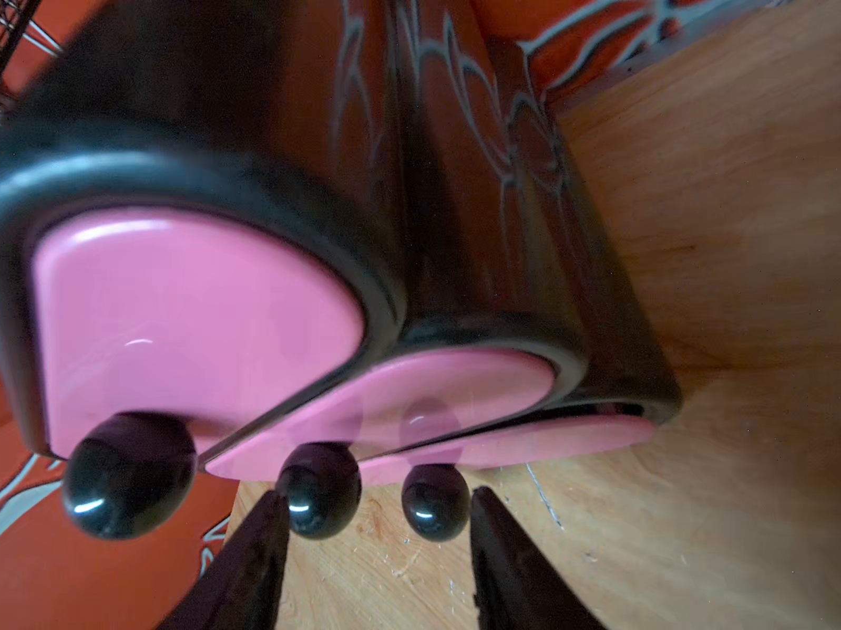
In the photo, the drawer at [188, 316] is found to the left of the gripper.
